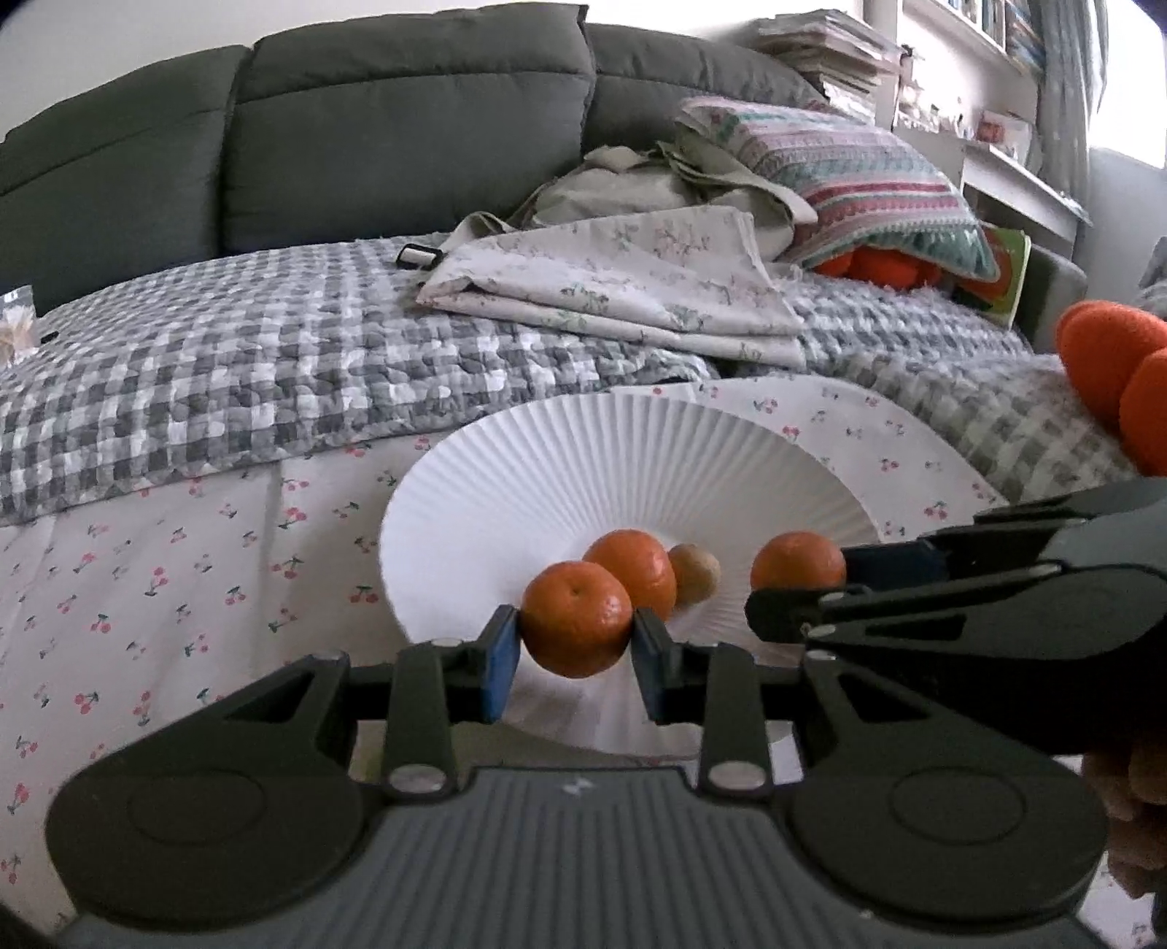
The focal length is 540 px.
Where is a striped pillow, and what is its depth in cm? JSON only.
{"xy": [861, 176], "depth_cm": 49.6}
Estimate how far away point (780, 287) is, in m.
0.482
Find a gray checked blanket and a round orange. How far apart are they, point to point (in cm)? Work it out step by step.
Gray checked blanket: at (256, 380), depth: about 30.8 cm
Round orange: at (577, 619), depth: about 14.2 cm
Offset across the image: about 23.6 cm
Depth offset = 30.8 - 14.2 = 16.6 cm
Total distance = sqrt(offset across the image^2 + depth offset^2) = sqrt(23.6^2 + 16.6^2) = 28.9 cm
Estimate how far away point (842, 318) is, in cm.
46.7
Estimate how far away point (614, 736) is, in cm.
14.7
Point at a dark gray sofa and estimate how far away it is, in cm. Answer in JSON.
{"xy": [409, 110], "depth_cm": 63.9}
